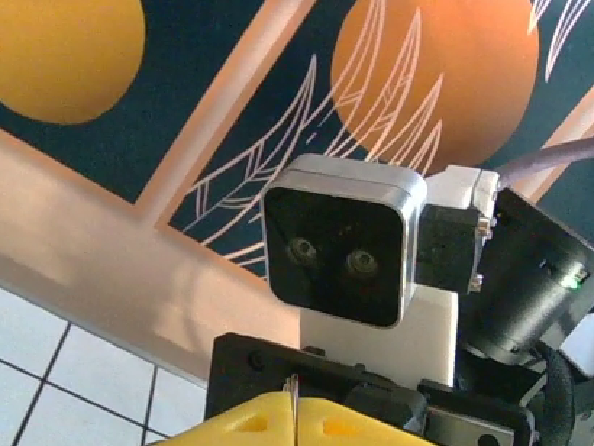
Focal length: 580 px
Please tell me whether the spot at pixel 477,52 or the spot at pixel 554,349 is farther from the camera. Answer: The spot at pixel 477,52
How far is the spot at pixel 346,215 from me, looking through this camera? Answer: About 15.2 cm
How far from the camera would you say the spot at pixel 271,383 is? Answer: About 17.9 cm
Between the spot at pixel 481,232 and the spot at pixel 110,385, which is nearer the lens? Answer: The spot at pixel 481,232
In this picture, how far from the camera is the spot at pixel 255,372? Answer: About 18.1 cm
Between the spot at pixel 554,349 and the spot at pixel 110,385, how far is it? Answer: About 41.5 cm
